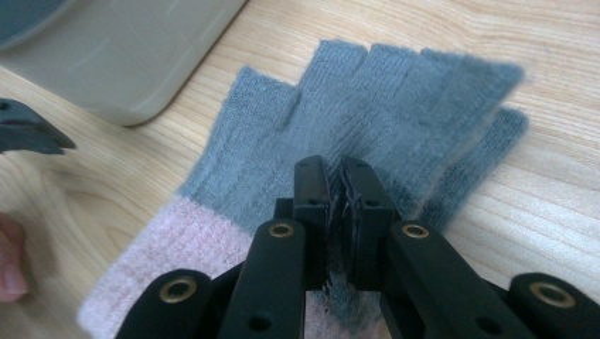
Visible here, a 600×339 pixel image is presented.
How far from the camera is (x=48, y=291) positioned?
0.502 ft

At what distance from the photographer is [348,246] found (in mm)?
83

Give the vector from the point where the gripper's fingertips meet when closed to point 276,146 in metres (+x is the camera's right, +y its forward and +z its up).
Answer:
(-0.019, 0.025, 0.019)

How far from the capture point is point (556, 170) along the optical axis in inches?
4.82

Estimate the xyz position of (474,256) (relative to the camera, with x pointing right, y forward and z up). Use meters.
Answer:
(0.068, 0.118, -0.033)

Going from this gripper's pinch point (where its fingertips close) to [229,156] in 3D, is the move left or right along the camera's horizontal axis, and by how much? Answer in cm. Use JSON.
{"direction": "left", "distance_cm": 4.2}

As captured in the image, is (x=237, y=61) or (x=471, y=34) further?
(x=237, y=61)

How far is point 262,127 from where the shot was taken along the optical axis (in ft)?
0.47

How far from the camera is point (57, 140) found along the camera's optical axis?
0.11m

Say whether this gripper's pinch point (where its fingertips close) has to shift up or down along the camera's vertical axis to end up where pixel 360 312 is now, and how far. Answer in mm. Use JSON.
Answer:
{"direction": "down", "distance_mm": 33}

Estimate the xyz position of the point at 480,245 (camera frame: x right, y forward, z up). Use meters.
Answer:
(0.071, 0.119, -0.029)

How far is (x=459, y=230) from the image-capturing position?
0.12 meters

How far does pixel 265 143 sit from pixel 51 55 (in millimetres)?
89

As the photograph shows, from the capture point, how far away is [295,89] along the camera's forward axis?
0.473 ft

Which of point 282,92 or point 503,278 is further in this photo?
point 282,92

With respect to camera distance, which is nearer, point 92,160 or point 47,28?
point 47,28

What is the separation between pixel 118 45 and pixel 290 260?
129 millimetres

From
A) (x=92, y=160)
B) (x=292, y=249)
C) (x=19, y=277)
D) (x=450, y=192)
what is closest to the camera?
(x=292, y=249)

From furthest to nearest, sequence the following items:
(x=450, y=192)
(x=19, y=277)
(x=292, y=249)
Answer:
1. (x=19, y=277)
2. (x=450, y=192)
3. (x=292, y=249)

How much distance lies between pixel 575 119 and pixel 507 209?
0.163 feet

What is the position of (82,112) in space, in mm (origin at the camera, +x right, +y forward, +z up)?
(-136, 192, 37)

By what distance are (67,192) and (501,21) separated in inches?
9.79

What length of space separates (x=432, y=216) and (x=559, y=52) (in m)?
0.11

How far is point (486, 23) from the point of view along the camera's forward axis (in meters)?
0.15

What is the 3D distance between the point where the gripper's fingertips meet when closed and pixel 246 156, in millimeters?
48

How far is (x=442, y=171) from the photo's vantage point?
106 millimetres
